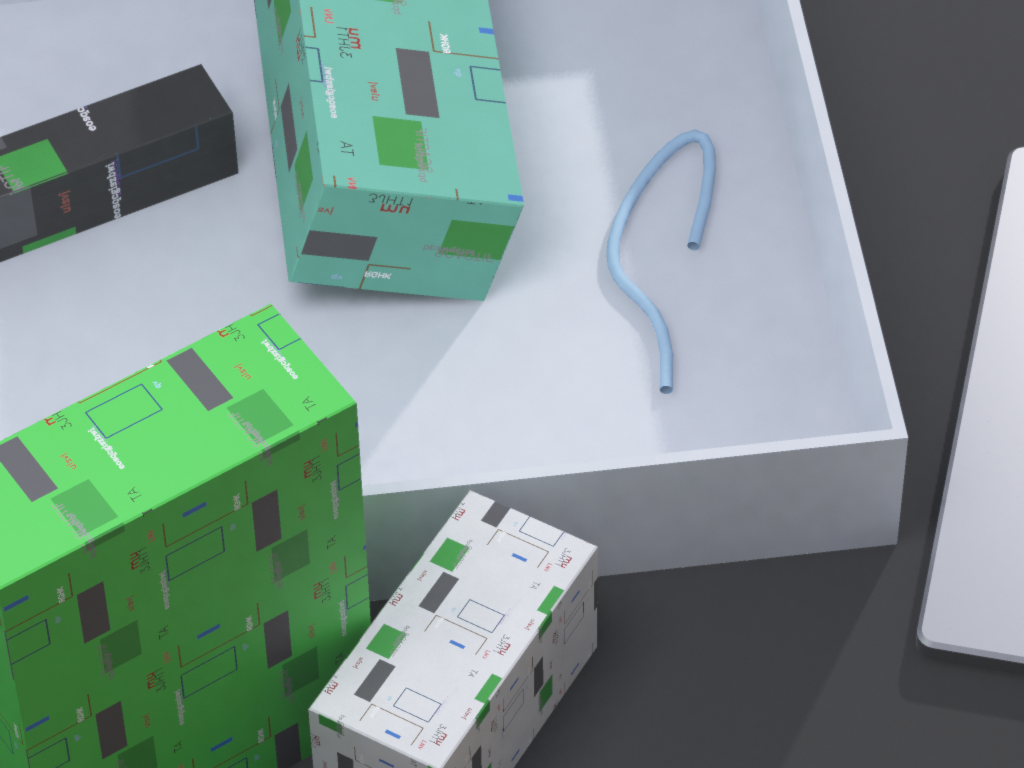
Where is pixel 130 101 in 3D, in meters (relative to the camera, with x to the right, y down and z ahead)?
(-0.181, -0.134, 1.883)

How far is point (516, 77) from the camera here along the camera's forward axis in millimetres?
1952

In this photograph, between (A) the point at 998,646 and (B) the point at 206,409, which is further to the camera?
(A) the point at 998,646

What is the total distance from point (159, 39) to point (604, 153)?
234 mm

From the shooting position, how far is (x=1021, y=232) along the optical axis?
1.870 meters

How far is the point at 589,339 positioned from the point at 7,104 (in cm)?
32.3

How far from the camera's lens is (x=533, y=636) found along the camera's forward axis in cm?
164.6

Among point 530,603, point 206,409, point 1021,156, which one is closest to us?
point 206,409

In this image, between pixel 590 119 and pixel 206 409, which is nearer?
pixel 206 409

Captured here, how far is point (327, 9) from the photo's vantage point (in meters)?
1.860

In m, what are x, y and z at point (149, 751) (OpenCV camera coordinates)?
(-0.148, 0.150, 1.620)

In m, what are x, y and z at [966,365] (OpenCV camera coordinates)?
(0.210, -0.009, 1.833)

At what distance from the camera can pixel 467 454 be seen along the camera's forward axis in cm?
179.8

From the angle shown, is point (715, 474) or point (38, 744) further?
point (715, 474)

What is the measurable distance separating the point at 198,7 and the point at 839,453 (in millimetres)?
460

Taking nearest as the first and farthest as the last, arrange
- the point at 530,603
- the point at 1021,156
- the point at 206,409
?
the point at 206,409
the point at 530,603
the point at 1021,156

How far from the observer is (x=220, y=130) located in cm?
188.3

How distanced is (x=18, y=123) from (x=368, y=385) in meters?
0.243

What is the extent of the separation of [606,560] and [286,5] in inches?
12.84

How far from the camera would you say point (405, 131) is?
5.972 feet

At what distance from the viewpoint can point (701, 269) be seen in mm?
1869

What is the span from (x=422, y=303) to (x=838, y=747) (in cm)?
31.0

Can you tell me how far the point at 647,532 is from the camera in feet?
5.699
